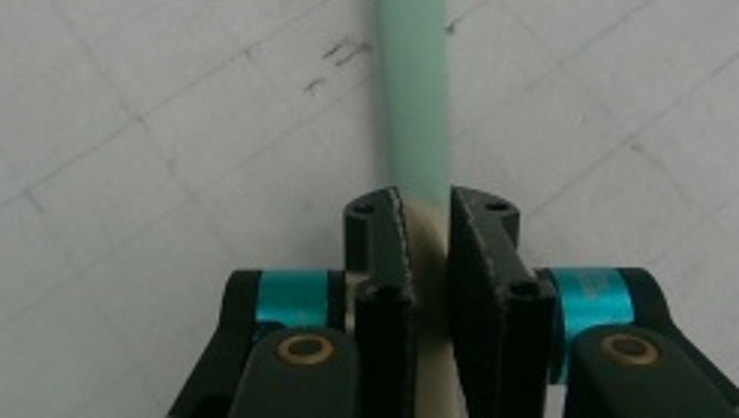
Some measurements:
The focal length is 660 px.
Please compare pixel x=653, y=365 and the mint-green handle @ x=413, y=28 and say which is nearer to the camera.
pixel x=653, y=365
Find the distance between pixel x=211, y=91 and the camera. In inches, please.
4.9 inches
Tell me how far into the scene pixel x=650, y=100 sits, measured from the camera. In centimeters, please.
12.6 centimeters
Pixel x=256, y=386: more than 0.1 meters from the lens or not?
nope
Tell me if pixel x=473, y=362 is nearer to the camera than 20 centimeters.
yep
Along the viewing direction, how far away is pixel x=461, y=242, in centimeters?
9.0 centimeters
